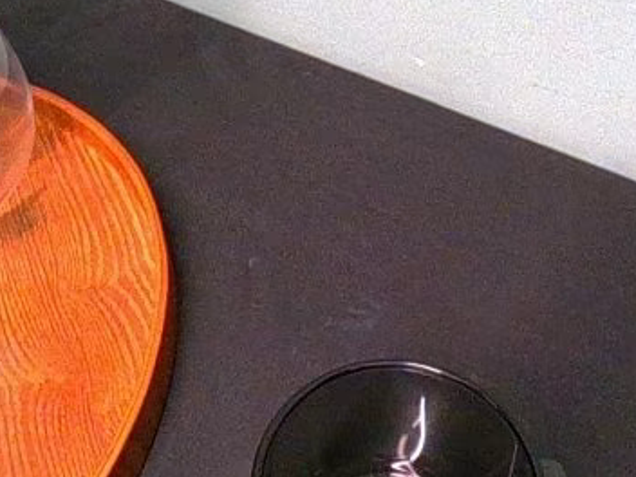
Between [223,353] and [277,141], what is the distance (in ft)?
0.408

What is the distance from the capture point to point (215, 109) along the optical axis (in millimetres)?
366

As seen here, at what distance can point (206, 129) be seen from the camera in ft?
1.161

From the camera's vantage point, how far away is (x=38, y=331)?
26.2 centimetres

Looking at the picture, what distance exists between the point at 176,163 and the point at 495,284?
0.157 meters

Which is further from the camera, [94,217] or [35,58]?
[35,58]

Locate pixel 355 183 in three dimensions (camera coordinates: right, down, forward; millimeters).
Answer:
(17, -25, 322)

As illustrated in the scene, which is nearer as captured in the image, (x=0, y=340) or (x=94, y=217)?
(x=0, y=340)

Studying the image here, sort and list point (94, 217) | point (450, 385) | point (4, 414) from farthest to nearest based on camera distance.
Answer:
point (94, 217), point (4, 414), point (450, 385)

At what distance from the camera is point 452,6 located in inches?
12.83

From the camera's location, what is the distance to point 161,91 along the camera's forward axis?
14.89 inches

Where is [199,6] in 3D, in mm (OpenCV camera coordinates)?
(-69, -137, 433)

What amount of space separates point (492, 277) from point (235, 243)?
10.6cm

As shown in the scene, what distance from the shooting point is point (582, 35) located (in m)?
0.295

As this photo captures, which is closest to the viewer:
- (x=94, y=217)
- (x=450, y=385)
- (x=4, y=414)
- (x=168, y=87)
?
(x=450, y=385)

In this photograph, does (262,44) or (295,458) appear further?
(262,44)

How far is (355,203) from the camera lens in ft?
1.027

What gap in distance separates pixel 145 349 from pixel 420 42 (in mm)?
200

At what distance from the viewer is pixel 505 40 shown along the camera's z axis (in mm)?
320

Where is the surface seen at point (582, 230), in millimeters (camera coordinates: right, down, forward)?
(113, -3, 296)

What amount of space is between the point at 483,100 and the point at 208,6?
0.590ft

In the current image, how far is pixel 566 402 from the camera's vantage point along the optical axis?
0.237m

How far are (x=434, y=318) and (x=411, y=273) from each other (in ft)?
0.080
